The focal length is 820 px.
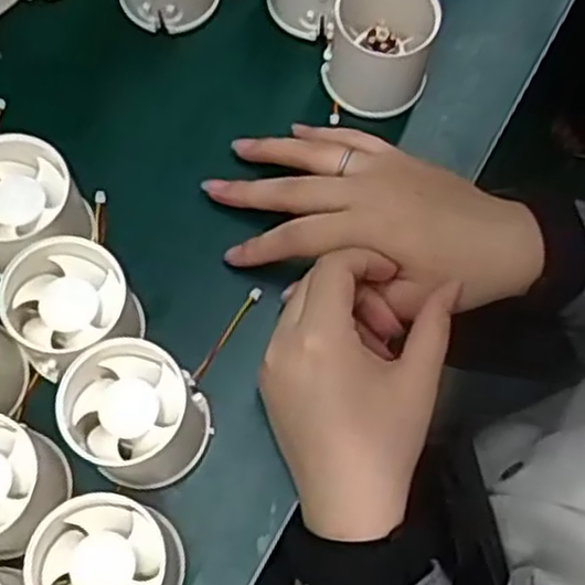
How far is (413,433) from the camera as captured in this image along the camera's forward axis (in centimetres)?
33.5

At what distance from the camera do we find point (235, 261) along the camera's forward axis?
39.5 centimetres

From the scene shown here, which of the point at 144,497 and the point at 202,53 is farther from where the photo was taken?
the point at 202,53

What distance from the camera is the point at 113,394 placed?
336 mm

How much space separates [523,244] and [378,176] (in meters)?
0.07

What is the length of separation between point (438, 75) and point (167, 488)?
0.26m

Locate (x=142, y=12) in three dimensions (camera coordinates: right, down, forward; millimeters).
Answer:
(-79, -148, 439)

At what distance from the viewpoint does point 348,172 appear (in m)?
0.39

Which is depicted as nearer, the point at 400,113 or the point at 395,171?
the point at 395,171

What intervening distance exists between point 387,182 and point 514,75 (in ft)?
0.42

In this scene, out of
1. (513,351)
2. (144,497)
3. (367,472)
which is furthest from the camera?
(513,351)

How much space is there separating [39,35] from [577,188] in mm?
1026

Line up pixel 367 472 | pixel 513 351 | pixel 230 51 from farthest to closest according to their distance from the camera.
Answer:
pixel 230 51 > pixel 513 351 > pixel 367 472

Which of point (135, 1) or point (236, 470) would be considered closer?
point (236, 470)

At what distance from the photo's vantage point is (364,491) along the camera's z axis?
0.33 m

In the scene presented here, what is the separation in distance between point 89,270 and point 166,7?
157 mm

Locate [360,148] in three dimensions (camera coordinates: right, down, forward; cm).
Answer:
(3.3, -7.0, 40.0)

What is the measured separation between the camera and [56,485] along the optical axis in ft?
1.16

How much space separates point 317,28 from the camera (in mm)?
441

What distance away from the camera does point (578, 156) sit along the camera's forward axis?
128.5 cm

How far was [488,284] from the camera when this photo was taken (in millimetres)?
376

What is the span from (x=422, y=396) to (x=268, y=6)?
0.782ft

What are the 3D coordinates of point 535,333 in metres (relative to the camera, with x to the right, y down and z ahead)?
(0.121, 0.021, 0.405)
